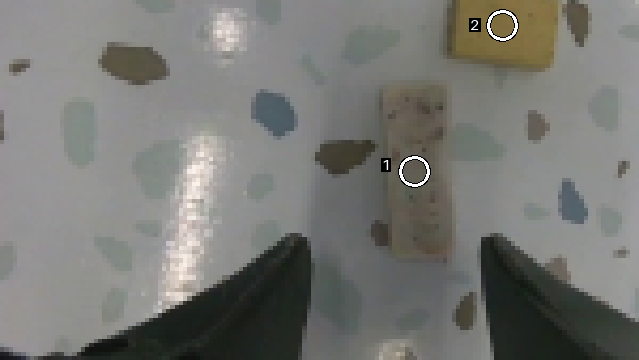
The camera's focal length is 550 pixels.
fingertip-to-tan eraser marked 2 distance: 7.7 cm
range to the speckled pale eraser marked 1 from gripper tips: 3.0 cm
